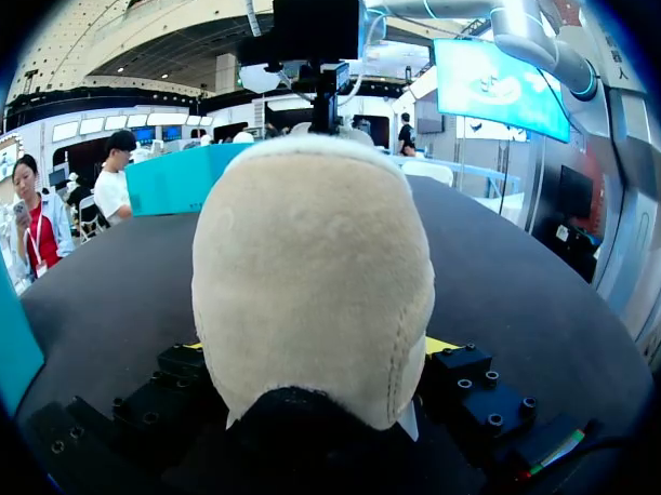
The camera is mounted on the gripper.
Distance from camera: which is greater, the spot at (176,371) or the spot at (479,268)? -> the spot at (479,268)
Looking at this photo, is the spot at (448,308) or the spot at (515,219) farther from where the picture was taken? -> the spot at (515,219)
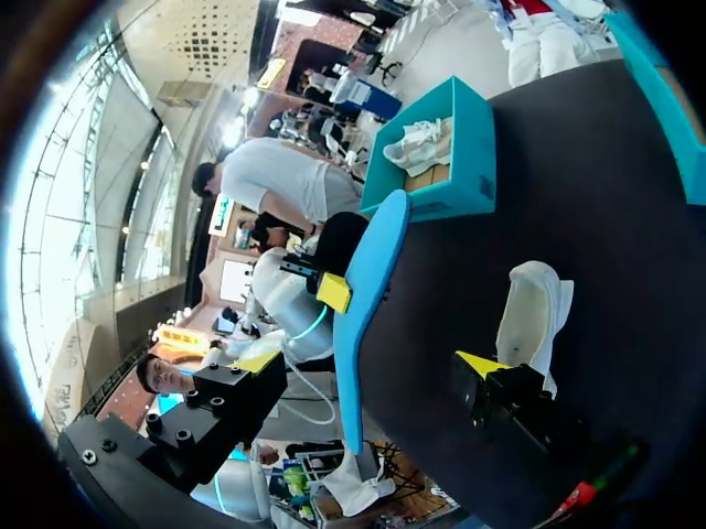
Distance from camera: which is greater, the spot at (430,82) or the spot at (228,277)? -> the spot at (228,277)
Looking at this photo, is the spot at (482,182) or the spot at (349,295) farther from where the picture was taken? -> the spot at (482,182)
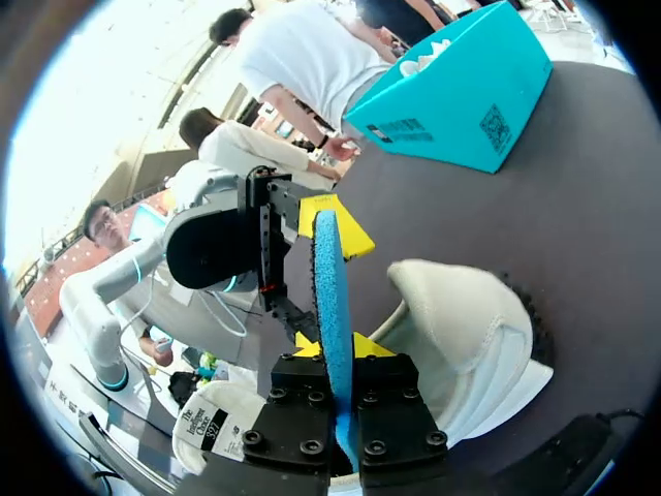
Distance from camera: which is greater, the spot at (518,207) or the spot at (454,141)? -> the spot at (454,141)
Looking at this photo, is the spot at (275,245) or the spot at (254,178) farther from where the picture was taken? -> the spot at (275,245)
